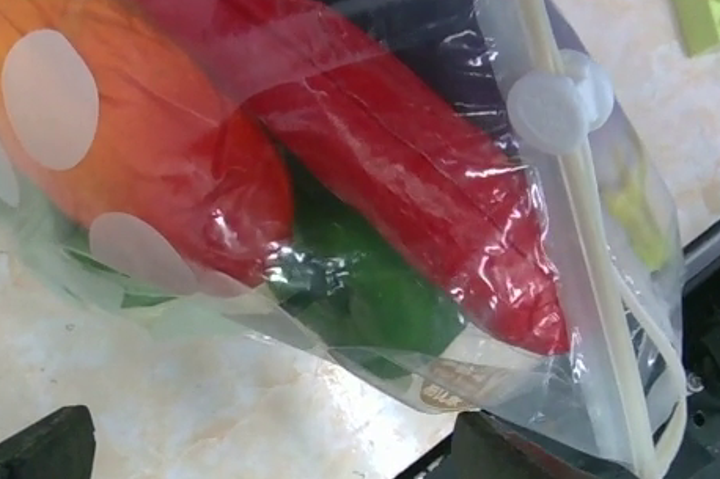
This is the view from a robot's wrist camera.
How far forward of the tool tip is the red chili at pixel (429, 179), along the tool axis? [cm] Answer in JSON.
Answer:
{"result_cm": 2.5}
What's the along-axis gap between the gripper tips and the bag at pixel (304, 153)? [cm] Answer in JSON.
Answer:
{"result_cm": 3.0}
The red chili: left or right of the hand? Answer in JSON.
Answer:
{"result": "right"}
